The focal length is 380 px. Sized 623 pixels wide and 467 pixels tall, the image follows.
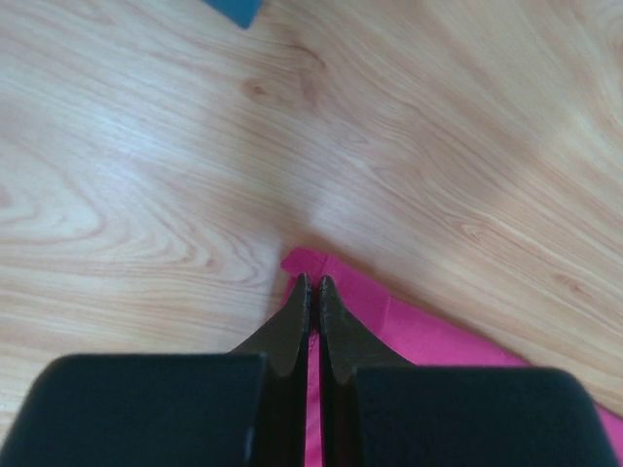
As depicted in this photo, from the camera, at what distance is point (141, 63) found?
0.12 metres

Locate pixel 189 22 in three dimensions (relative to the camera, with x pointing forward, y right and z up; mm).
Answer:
(121, -41, 69)

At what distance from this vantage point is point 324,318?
3.99 inches

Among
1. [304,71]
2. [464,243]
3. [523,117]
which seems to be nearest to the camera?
[304,71]

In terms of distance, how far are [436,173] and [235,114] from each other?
0.285 ft

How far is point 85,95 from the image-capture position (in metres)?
0.12

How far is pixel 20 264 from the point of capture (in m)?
0.15

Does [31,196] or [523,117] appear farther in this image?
[523,117]

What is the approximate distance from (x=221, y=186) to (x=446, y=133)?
9.3 cm

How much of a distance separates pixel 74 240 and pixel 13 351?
0.06 metres

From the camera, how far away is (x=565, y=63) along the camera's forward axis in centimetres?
15.1

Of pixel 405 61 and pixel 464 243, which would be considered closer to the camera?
pixel 405 61

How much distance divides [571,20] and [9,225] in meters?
0.23

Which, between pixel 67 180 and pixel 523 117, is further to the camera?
pixel 523 117

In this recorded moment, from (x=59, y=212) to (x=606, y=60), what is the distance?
224 mm

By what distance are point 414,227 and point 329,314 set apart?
0.08 m

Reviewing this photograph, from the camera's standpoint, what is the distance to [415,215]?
0.17 m

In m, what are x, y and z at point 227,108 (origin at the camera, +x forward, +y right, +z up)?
(0.135, -0.032, 0.046)

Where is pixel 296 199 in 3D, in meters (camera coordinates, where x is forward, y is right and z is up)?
(0.157, -0.009, 0.015)

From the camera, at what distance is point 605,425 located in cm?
28.0

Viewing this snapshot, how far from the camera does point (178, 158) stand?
140 mm

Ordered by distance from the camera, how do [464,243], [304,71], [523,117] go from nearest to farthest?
[304,71]
[523,117]
[464,243]

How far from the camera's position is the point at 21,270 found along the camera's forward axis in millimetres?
148
